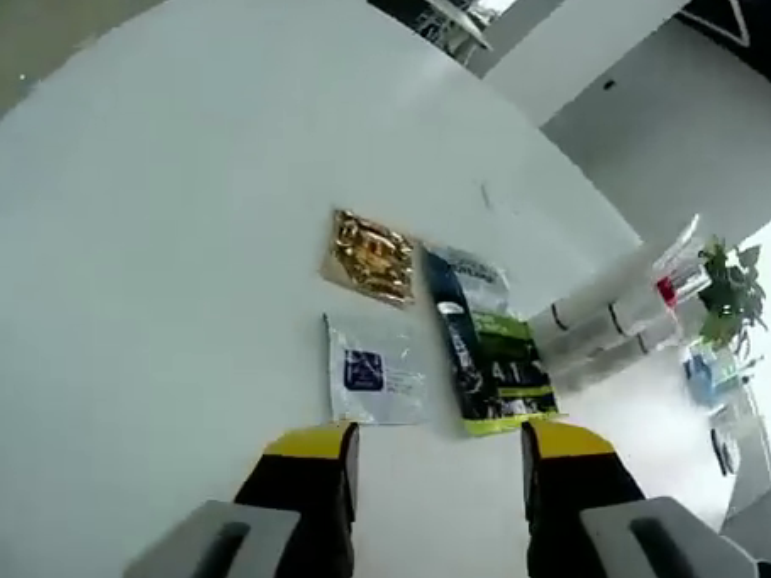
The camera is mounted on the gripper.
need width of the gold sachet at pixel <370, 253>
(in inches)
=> 2.4
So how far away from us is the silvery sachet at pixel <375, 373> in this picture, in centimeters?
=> 19.0
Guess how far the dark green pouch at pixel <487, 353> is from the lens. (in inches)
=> 10.0
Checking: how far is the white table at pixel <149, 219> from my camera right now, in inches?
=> 5.5
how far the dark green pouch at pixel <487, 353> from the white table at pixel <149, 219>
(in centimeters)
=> 23.4
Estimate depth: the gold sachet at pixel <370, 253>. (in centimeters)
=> 23.8
